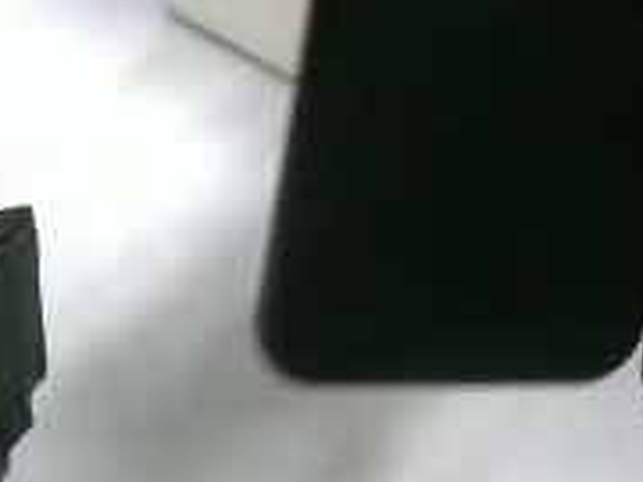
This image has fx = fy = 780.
**Which sits closer to the camera, the point at (83, 83) or the case at (484, 158), in this frame?
A: the point at (83, 83)
B: the case at (484, 158)**
B

**Estimate how far from the lens the point at (391, 194) is.
A: 126 mm
B: 320 mm
C: 201 mm
D: 79 mm**
A

**Guess how far the point at (541, 458) is from the lens.
A: 238 mm
B: 431 mm
C: 778 mm**
A

